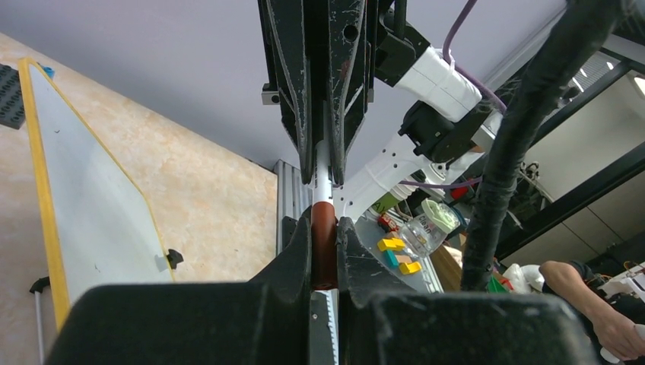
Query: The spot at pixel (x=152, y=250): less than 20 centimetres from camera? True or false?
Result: False.
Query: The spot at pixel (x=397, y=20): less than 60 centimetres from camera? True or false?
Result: True.
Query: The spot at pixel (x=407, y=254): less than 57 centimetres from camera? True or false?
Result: False.
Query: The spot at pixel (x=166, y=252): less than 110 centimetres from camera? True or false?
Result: True.
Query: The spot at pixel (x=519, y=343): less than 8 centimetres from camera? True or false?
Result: True.
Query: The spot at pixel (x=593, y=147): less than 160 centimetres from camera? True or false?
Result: False.
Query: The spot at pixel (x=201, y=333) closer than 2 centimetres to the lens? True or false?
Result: False.
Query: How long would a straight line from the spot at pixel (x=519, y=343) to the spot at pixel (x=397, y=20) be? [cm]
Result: 32.4 centimetres.
